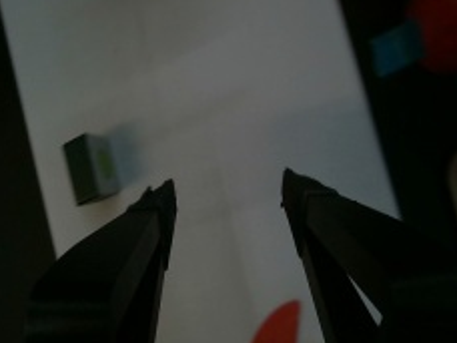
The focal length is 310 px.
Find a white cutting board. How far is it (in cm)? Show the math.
Pixel: (205, 37)
Opposite edges: (37, 168), (358, 78)
Span in the image = √((358 − 37)² + (168 − 78)²) = 333 px
Physical span ≈ 27.1 cm
Distance = focal length × physical span / span in the image = 310 × 27.1 / 333 = 25.2 cm
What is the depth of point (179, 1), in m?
0.260
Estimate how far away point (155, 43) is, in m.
0.261
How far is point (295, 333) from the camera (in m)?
0.241
